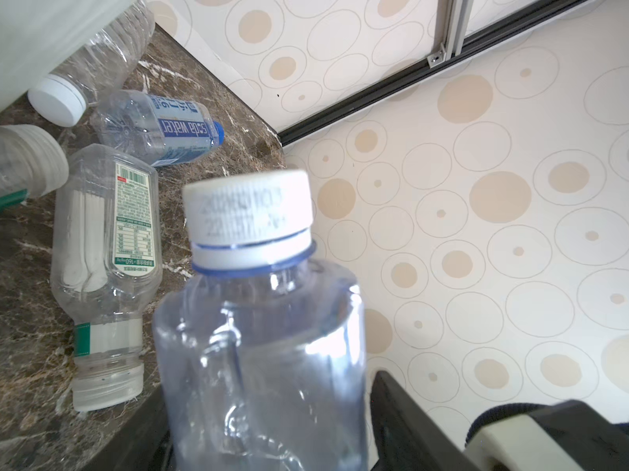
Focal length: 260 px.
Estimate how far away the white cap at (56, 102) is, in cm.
19.1
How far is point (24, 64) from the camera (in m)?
0.126
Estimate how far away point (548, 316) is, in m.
0.523
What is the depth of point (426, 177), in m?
0.627
